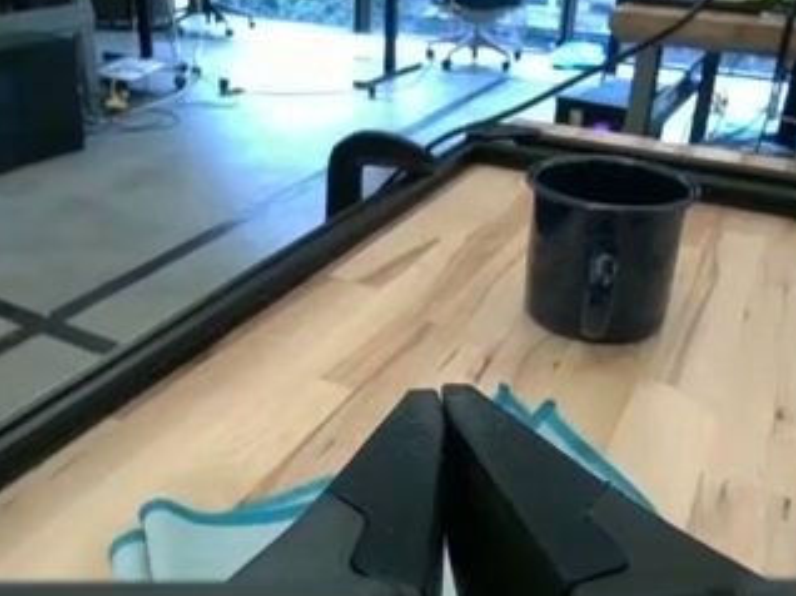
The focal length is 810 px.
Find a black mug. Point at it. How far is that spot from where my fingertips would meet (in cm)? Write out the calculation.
Where the fingertips would meet: at (436, 422), depth ~ 11.0 cm
Black mug: at (609, 246), depth ~ 46.7 cm
Forward = object depth - fingertip depth = 46.7 - 11.0 = 35.7 cm
Right of the fingertips ~ 13.3 cm
Down from the fingertips ~ -3.8 cm
Straight-line distance = sqrt(forward**2 + right**2 + down**2) = sqrt(35.7**2 + 13.3**2 + (-3.8)**2) = 38.3 cm
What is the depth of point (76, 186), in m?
3.128
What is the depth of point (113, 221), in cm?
282.6
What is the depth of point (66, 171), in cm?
327.2
